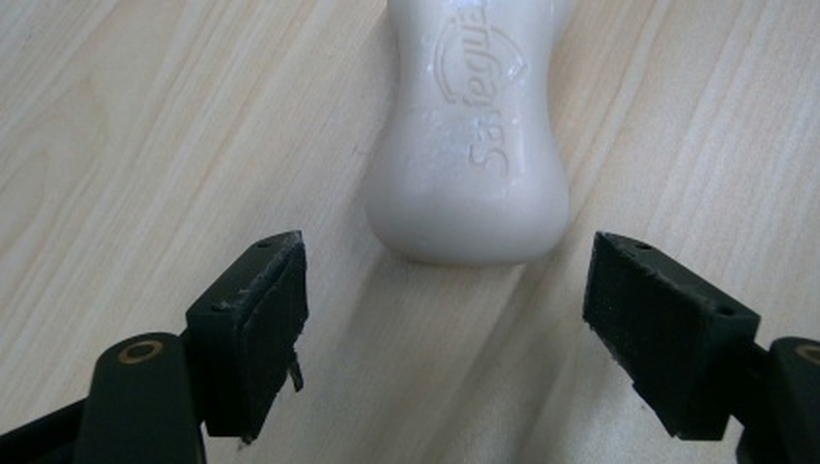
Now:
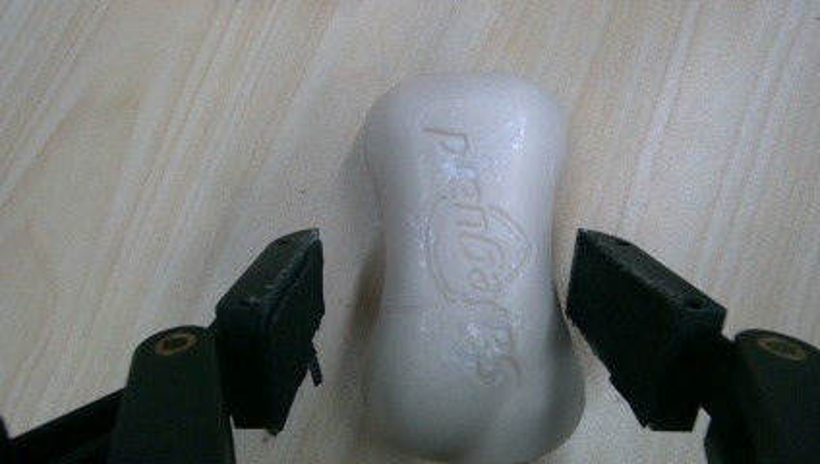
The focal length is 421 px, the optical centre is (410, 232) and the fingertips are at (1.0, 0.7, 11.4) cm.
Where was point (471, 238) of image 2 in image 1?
[474, 53]
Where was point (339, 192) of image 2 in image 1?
[363, 57]
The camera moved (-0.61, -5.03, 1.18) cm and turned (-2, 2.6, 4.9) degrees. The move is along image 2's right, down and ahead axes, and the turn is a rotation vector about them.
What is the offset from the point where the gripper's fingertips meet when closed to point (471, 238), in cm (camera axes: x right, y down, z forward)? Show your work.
Match in image 1: (474, 53)
Lens distortion: small
Corrected for the turn = (474, 53) rotated by (2, -2.6, -4.9) degrees = (439, 32)
Parallax in y = 32 - 238 = -206 px
Pixels from centre = 32 - 232 = -200 px
Depth = (focal length * move down - pixels from centre * move ahead) / parallax = (421 * (-5.03) - (-200) * 1.18) / (-206) = (-2117.63 - (-236)) / (-206) = -1881.63 / (-206) = 9.1 cm
Right of the camera = (x - centre x) * depth / focal length = (471 - 410) * 9.1 / 421 = 1.3 cm
Down from the camera = (y - centre y) * depth / focal length = (238 - 232) * 9.1 / 421 = 0.1 cm
From the fingertips = (right, down, depth) - fingertips = (1.3, 0.1, 9.1) - (1.0, 0.7, 11.4) = (0.3, -0.6, -2.3) cm
Would the fingertips close on that exact spot? maybe
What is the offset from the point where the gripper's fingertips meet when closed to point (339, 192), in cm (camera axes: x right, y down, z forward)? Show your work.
Match in image 1: (363, 57)
Lens distortion: small
Corrected for the turn = (363, 57) rotated by (2, -2.6, -4.9) degrees = (327, 44)
Parallax in y = 44 - 192 = -148 px
Pixels from centre = 44 - 232 = -188 px
Depth = (focal length * move down - pixels from centre * move ahead) / parallax = (421 * (-5.03) - (-188) * 1.18) / (-148) = (-2117.63 - (-221.84)) / (-148) = -1895.79 / (-148) = 12.8 cm
Right of the camera = (x - centre x) * depth / focal length = (339 - 410) * 12.8 / 421 = -2.2 cm
Down from the camera = (y - centre y) * depth / focal length = (192 - 232) * 12.8 / 421 = -1.2 cm
From the fingertips = (right, down, depth) - fingertips = (-2.2, -1.2, 12.8) - (1.0, 0.7, 11.4) = (-3.2, -1.9, 1.4) cm
Would the fingertips close on that exact spot? no
